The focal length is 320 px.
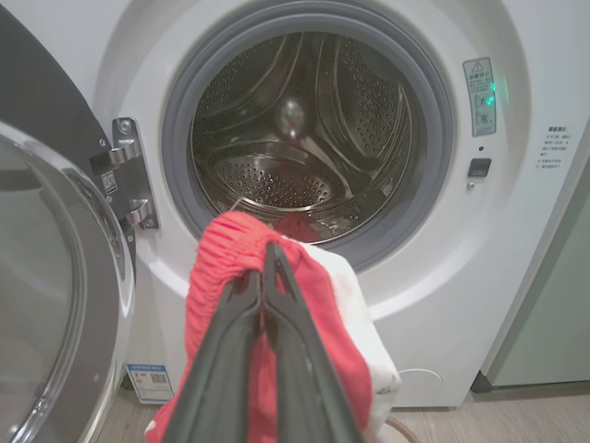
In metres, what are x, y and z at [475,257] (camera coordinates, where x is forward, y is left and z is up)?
(0.426, -0.231, -0.046)

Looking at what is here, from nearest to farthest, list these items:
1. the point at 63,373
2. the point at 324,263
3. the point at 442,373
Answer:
the point at 324,263
the point at 63,373
the point at 442,373

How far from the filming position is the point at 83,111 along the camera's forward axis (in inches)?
10.95

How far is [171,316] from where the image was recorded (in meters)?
0.472

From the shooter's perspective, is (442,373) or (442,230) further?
(442,373)

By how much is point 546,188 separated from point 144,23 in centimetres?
46.7

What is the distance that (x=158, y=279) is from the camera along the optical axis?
43.5cm

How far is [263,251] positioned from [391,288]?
0.413 metres

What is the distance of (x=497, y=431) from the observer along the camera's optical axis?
0.598 metres

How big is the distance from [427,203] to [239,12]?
30.0 cm

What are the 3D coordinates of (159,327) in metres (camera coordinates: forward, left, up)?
(0.484, 0.210, -0.164)

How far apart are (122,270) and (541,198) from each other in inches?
17.84

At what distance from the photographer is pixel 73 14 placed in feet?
0.886

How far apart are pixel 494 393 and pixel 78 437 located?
29.06 inches

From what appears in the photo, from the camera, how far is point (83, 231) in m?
0.243

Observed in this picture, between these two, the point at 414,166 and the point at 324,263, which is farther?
the point at 414,166

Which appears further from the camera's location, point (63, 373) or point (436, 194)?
point (436, 194)

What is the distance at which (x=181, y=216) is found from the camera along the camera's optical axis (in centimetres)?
40.4

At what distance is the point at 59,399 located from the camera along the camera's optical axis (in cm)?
24.7

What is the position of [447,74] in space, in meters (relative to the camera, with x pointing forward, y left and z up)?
(0.331, -0.155, 0.150)

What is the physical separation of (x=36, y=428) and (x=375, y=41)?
44.4 centimetres

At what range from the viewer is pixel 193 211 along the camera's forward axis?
0.402m

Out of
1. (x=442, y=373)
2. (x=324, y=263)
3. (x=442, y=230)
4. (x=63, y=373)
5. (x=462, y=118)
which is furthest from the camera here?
(x=442, y=373)
